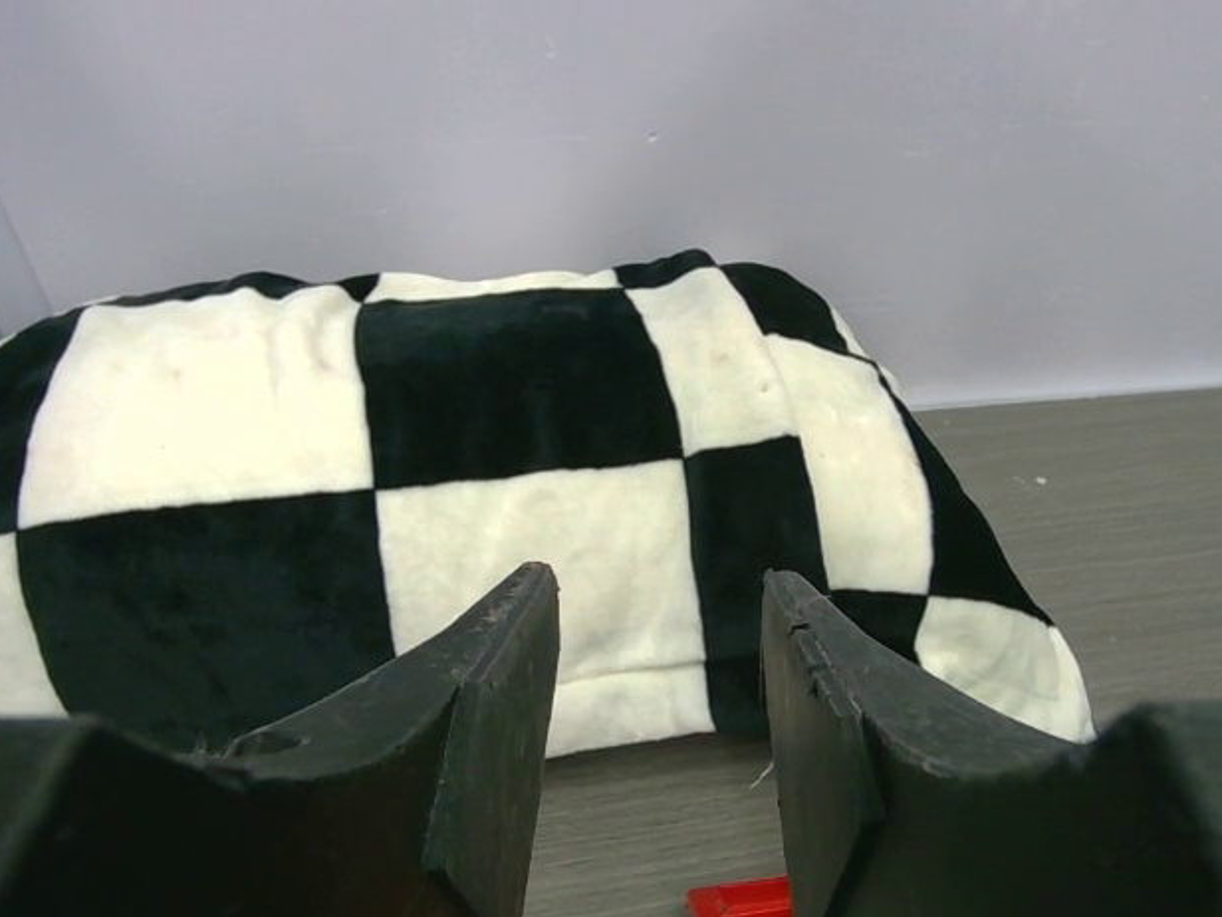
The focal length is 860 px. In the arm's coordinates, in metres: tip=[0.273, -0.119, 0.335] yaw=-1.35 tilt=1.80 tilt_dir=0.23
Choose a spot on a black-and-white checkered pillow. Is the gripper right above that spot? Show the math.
Black-and-white checkered pillow: at (207, 495)
Going straight down, the gripper lands: below the image
Offset right in the image ≈ -0.198 m
Offset up in the image ≈ 0.191 m
Image right, in the arm's axes = (cos(yaw), sin(yaw)) = (cos(-1.35), sin(-1.35)) = (0.219, -0.976)
Image up, in the arm's axes = (-sin(yaw), cos(yaw)) = (0.976, 0.219)
Move = offset right · image right + offset up · image up = -0.198 · (0.219, -0.976) + 0.191 · (0.976, 0.219) = (0.143, 0.235) m
New position = tip + move = (0.273, -0.119) + (0.143, 0.235) = (0.416, 0.116) m
Distance to move = √(0.143² + 0.235²) = 0.275 m
Lined up (within 0.02 m)? 0.275 ≥ 0.02, so no
